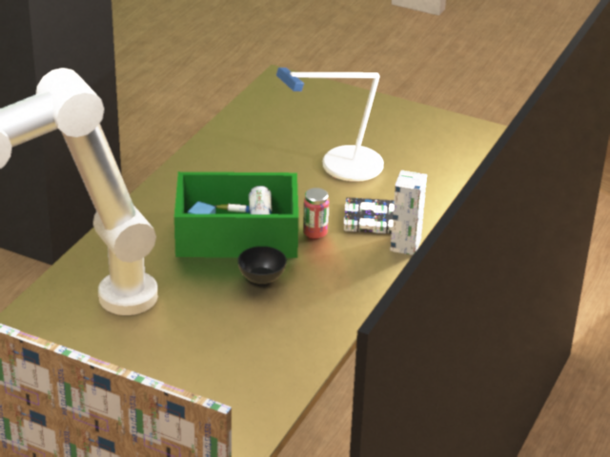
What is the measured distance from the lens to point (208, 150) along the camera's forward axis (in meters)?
3.830

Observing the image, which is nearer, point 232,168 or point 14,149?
point 232,168

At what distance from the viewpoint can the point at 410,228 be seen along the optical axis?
3.417 metres

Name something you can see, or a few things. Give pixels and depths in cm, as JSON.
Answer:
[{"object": "bowl", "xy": [261, 264], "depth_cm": 339.5}, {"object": "box", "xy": [408, 212], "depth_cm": 339.2}]

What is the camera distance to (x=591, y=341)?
172.30 inches

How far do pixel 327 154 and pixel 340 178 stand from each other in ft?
0.347

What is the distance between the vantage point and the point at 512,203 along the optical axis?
9.825ft

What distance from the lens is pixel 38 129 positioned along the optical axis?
287.0cm

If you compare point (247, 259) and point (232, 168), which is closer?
point (247, 259)

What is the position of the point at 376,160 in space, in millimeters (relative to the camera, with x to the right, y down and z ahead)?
(192, -184, 3780)

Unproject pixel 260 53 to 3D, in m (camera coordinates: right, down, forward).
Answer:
(-0.186, -0.733, 5.867)

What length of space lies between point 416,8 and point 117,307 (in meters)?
3.356

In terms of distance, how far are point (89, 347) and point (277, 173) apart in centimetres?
69.6

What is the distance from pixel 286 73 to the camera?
3513mm

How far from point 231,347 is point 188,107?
8.102 ft

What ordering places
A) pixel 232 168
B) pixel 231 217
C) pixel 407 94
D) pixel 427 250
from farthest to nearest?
pixel 407 94 → pixel 232 168 → pixel 231 217 → pixel 427 250

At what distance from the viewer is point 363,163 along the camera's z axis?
3766 mm

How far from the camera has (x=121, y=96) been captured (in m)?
5.543
